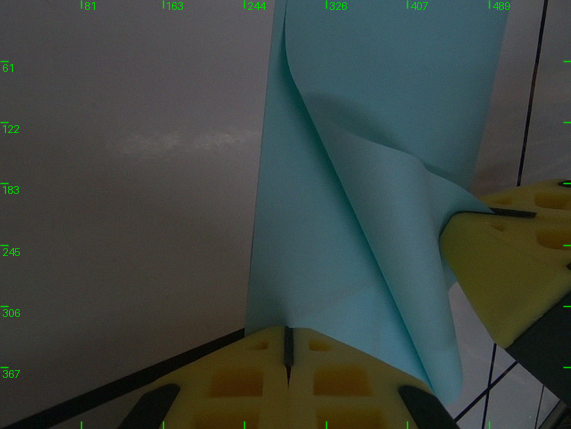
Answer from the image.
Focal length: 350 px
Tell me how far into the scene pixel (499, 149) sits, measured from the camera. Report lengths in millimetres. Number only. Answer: 149
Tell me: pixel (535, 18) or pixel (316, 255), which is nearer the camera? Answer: pixel (316, 255)
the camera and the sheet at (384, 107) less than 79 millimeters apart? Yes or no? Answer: no
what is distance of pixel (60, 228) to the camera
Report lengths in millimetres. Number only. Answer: 60
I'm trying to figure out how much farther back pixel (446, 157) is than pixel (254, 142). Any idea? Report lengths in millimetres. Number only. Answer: 47
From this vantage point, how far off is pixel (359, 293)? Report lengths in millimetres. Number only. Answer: 112
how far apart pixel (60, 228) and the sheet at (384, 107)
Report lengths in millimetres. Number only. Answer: 85
